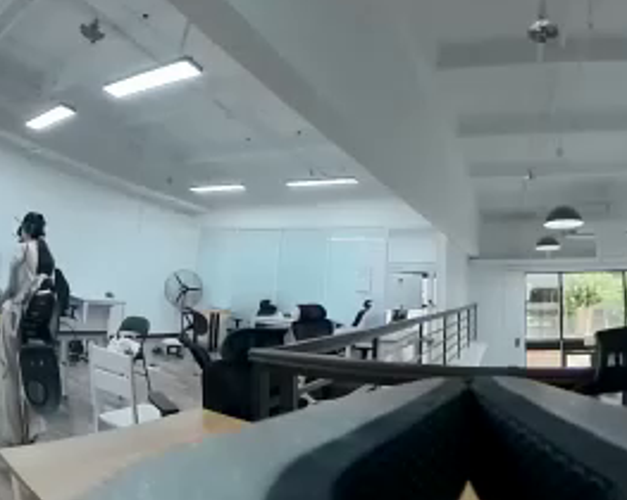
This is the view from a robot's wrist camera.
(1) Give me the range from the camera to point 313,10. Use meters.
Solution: Somewhere near 1.55m.
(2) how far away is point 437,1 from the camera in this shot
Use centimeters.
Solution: Roughly 260cm from the viewpoint.
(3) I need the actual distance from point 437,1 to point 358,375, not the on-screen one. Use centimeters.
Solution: About 305cm, straight-line.
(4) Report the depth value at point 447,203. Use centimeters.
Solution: It's about 445cm away.
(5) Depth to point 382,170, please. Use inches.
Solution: Depth: 105in.
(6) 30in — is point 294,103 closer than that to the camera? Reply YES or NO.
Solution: NO
